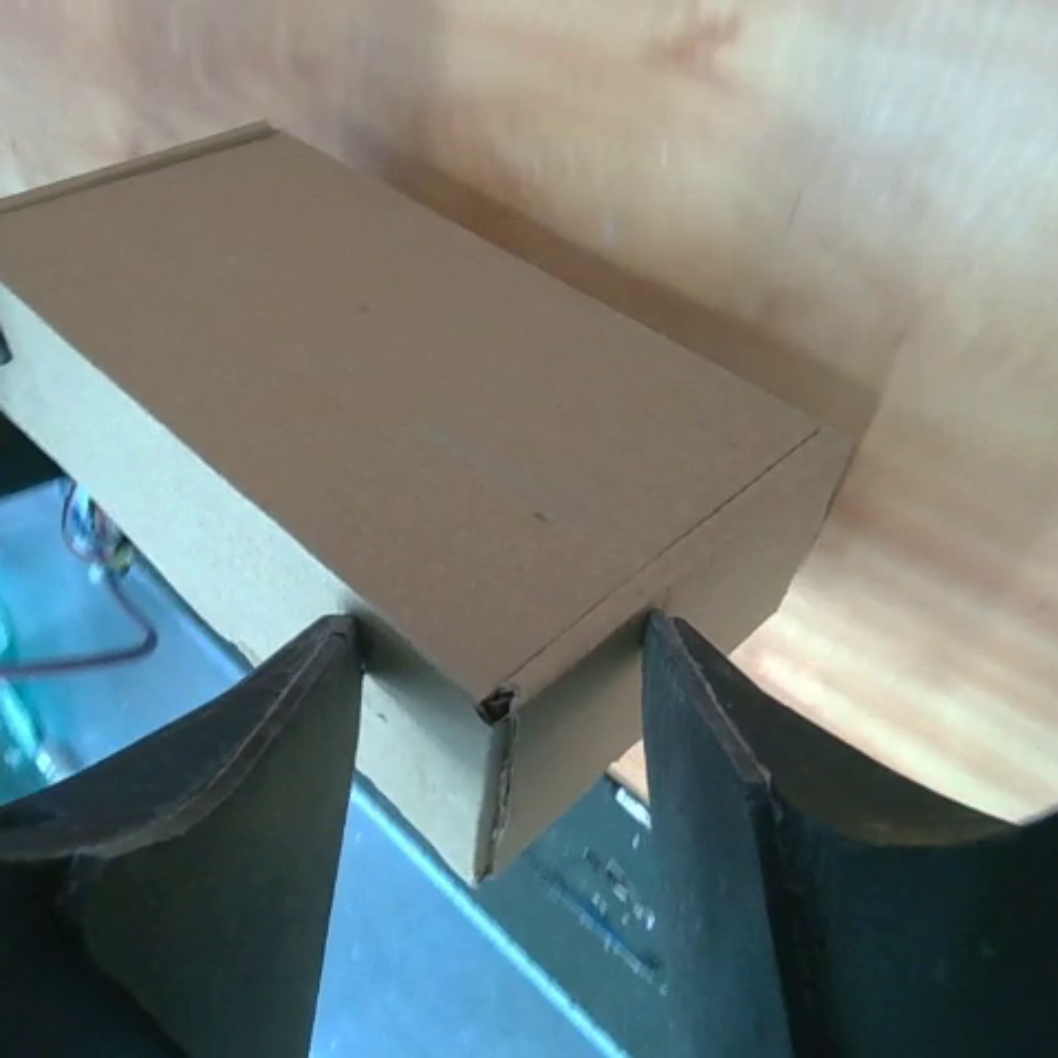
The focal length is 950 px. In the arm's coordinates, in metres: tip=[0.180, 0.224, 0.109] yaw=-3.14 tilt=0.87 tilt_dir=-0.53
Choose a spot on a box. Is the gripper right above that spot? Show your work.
Box: pixel (375, 430)
Spot straight below the gripper: (455, 638)
Offset right in the picture ≈ -0.034 m
Offset up in the picture ≈ 0.022 m
Picture right, in the arm's axes = (cos(yaw), sin(yaw)) = (cos(-3.14), sin(-3.14)) = (-1.000, -0.002)
Picture up, in the arm's axes = (-sin(yaw), cos(yaw)) = (0.002, -1.000)
Move = offset right × picture right + offset up × picture up = -0.034 × (-1.000, -0.002) + 0.022 × (0.002, -1.000) = (0.034, -0.022) m
Target = tip + move = (0.180, 0.224) + (0.034, -0.022) = (0.214, 0.202) m
Length of the move = √(0.034² + (-0.022)²) = 0.040 m
Lined up (within 0.02 m)? 0.040 ≥ 0.02, so no
